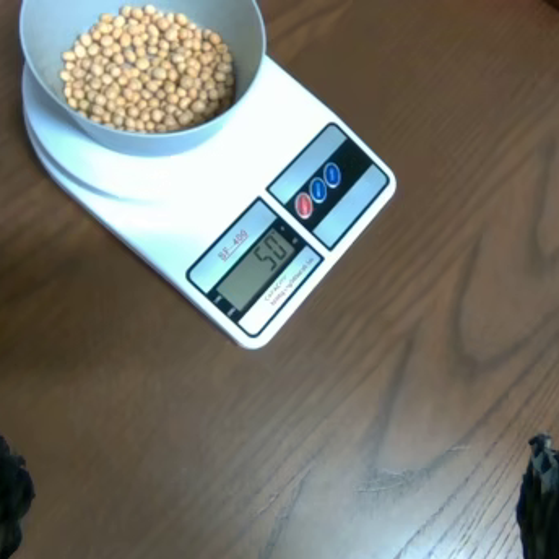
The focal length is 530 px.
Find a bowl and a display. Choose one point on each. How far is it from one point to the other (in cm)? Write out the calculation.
Bowl: at (236, 26), depth ≈ 29.5 cm
Display: at (265, 259), depth ≈ 31.4 cm
Difference across the image ≈ 13.0 cm
Depth difference = 31.4 − 29.5 = 1.9 cm
Straight-line distance = √(difference across the image² + depth difference²) = √(13.0² + 1.9²) = 13.1 cm
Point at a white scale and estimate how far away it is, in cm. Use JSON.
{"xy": [239, 213], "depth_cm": 31.3}
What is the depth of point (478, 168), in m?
0.378
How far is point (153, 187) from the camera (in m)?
0.294
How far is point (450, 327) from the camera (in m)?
0.345
